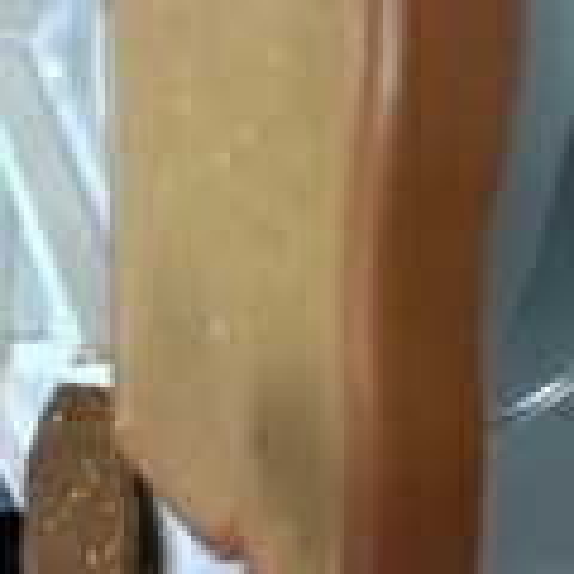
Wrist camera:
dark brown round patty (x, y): column 78, row 490
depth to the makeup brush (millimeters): not in view
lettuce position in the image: not in the image
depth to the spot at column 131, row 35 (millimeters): 108
